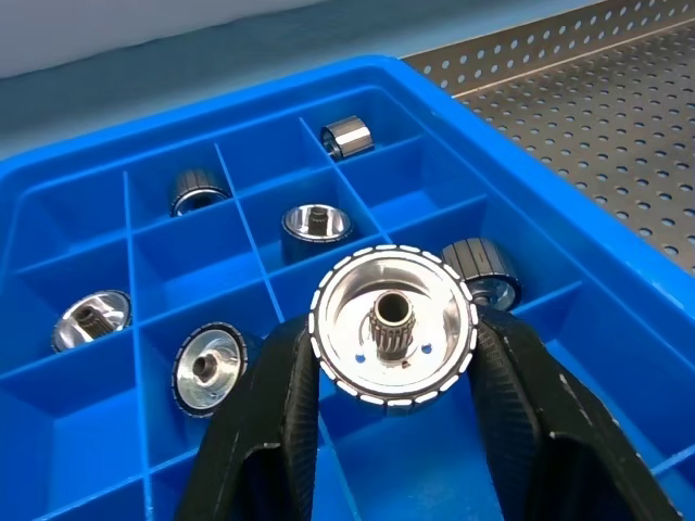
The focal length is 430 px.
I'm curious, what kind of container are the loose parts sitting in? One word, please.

Tray

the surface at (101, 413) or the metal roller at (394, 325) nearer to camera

the metal roller at (394, 325)

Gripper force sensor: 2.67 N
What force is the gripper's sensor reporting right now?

The gripper's force sensor is reading 2.67 N.

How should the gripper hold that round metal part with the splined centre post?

Gently, by its outer rim

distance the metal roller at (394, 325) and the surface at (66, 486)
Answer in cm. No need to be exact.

15cm

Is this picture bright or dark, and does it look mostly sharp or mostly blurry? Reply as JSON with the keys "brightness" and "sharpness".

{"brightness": "bright", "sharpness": "mostly sharp"}

